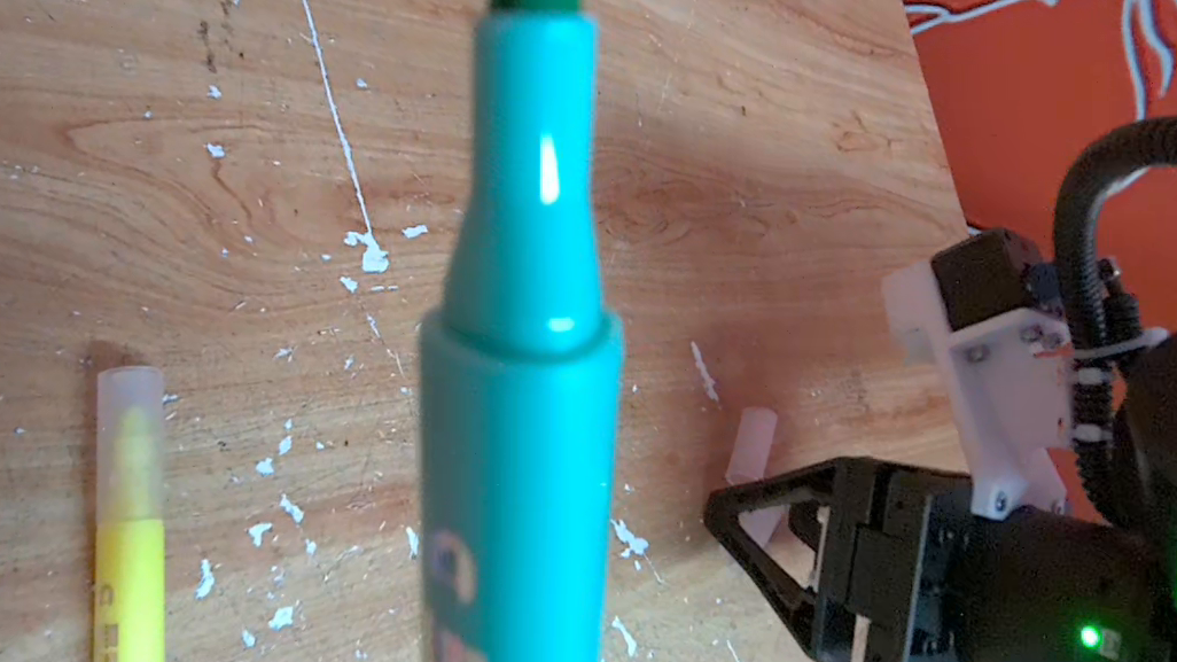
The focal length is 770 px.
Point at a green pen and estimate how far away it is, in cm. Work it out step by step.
Pixel: (519, 332)
Edge pixels: (422, 460), (612, 459)
Apparent size = sqrt((612 - 422)^2 + (460 - 459)^2) = 190 px
Real size: about 1.4 cm
Depth = focal length * real size / apparent size = 770 * 1.4 / 190 = 5.7 cm
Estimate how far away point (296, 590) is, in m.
0.216
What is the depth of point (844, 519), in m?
0.284
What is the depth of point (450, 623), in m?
0.061
